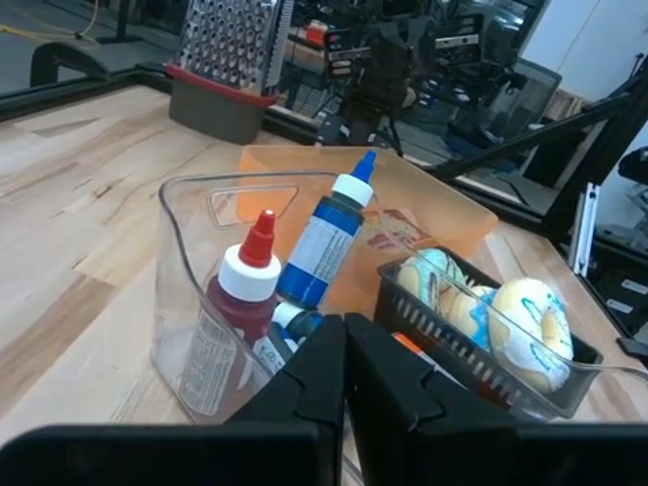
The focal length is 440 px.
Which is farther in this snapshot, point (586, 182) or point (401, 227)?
point (586, 182)

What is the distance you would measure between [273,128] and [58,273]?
0.510 meters

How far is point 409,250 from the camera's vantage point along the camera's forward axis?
35.8 cm

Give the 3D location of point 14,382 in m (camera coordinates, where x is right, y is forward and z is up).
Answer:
(-0.164, 0.221, -0.074)

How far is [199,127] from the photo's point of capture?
61.6cm

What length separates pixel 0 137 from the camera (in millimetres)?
413

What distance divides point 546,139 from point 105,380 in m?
0.714

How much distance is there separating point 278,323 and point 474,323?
0.466ft

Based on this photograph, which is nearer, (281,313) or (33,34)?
(281,313)

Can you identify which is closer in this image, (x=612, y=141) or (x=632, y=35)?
(x=612, y=141)

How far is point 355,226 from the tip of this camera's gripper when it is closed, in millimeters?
201

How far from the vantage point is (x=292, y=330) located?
27.4 cm

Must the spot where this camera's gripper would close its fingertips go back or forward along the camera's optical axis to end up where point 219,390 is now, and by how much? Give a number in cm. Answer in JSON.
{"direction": "forward", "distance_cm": 10.6}

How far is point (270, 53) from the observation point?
584 millimetres

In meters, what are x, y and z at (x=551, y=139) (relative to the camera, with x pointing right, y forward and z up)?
(0.363, 0.711, 0.165)

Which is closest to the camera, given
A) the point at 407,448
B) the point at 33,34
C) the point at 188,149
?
the point at 407,448

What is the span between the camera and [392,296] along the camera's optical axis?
341mm

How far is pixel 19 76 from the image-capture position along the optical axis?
2.796 m

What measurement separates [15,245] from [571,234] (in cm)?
75.6

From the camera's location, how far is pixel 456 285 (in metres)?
0.340

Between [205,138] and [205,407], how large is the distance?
17.48 inches

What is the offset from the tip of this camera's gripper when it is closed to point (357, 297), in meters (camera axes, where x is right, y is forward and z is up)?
(0.022, 0.263, -0.026)

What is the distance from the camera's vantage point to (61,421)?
0.214m

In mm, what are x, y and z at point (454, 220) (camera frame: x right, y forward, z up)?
(159, 544, 27)

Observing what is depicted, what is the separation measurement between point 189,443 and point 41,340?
0.875 ft

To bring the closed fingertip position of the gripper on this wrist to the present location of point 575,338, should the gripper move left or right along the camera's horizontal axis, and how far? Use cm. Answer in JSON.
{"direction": "right", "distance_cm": 18.9}

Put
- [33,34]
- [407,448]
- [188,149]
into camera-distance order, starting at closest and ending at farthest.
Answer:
[407,448] → [188,149] → [33,34]
